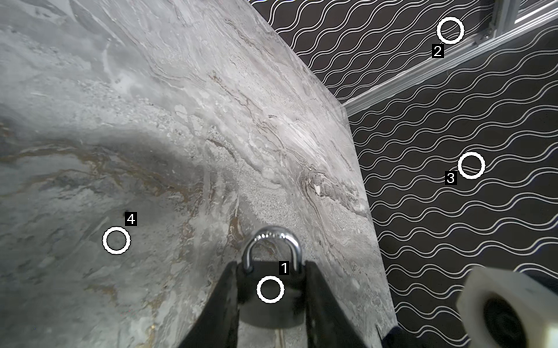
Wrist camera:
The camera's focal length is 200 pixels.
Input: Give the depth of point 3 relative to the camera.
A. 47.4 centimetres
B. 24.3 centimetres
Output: A.
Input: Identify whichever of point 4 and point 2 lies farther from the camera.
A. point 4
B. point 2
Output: B.
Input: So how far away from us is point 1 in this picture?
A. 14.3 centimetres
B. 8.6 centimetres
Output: B.
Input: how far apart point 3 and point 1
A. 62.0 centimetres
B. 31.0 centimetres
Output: A.
